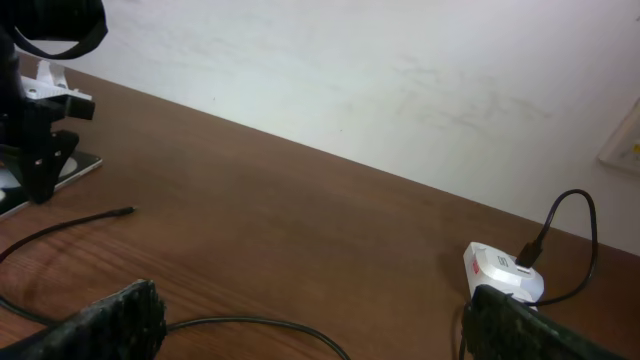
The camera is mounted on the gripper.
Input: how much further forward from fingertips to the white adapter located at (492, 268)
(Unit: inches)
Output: 7.8 in.
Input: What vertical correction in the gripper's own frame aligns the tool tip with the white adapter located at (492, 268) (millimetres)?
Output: Down 153 mm.
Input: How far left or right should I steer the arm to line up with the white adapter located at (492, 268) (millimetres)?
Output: Right 181 mm.
